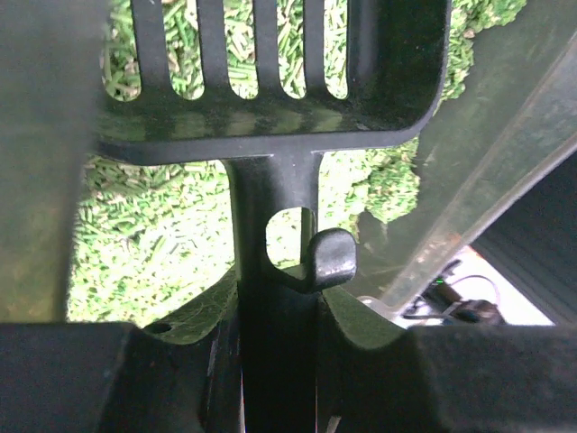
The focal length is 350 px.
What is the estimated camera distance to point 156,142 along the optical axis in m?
0.067

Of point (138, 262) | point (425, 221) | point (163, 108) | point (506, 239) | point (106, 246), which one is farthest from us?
point (506, 239)

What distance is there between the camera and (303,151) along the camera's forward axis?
0.283ft

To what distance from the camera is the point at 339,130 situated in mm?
90

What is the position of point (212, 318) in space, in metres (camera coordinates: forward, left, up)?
(0.082, 0.016, -0.023)

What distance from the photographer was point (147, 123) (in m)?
0.080

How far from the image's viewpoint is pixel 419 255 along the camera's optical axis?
0.816ft

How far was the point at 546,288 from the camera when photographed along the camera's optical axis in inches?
10.48

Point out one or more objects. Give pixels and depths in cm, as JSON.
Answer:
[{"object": "single black slotted scoop", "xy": [271, 116], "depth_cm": 9.8}]

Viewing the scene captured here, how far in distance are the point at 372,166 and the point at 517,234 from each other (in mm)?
138

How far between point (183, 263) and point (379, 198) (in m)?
0.131

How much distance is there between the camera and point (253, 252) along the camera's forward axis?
0.306 ft

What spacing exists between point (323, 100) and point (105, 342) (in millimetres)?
101

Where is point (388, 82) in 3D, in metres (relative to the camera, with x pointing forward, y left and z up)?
(0.114, -0.034, 0.044)

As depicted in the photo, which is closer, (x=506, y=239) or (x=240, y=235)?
(x=240, y=235)

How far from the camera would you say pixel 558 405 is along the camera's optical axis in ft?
0.099

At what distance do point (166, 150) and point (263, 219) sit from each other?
0.104 feet

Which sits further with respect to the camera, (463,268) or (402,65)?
(463,268)
